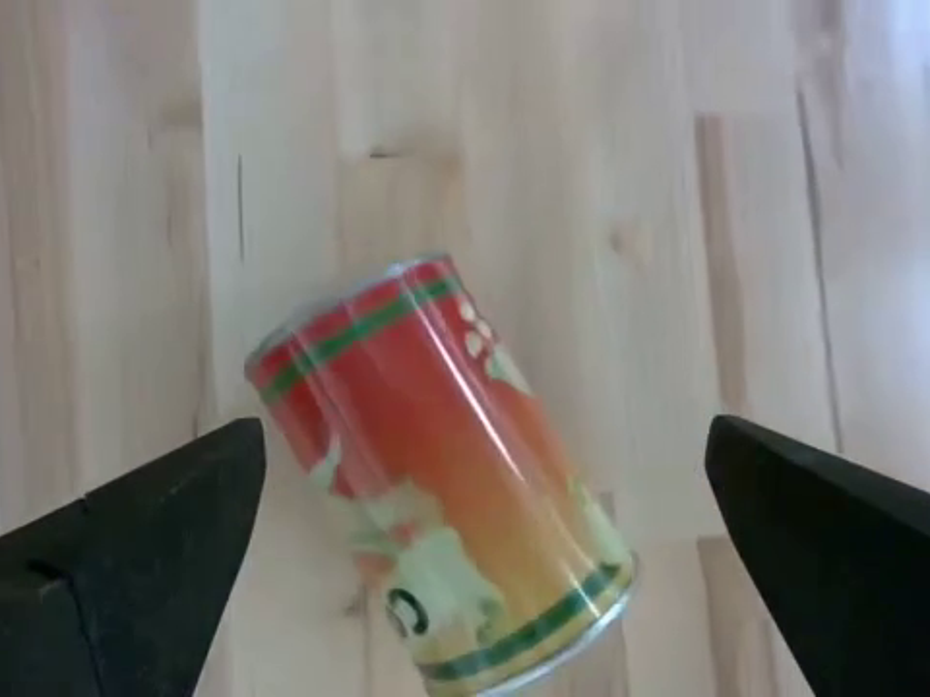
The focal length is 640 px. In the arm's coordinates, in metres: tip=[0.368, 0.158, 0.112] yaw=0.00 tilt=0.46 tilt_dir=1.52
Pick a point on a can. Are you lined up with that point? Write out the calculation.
Can: pixel (491, 552)
Spot straight below the gripper: (481, 439)
Gap right in the image ≈ 0.002 m
Gap up in the image ≈ -0.026 m
Image right, in the arm's axes = (cos(yaw), sin(yaw)) = (cos(0.00), sin(0.00)) = (1.000, 0.000)
Image up, in the arm's axes = (-sin(yaw), cos(yaw)) = (0.000, 1.000)
Move = gap right × image right + gap up × image up = 0.002 × (1.000, 0.000) + (-0.026) × (0.000, 1.000) = (0.002, -0.026) m
Target = tip + move = (0.368, 0.158) + (0.002, -0.026) = (0.370, 0.132) m
Length of the move = √(0.002² + (-0.026)²) = 0.026 m
Lined up (within 0.02 m)? 0.026 ≥ 0.02, so no
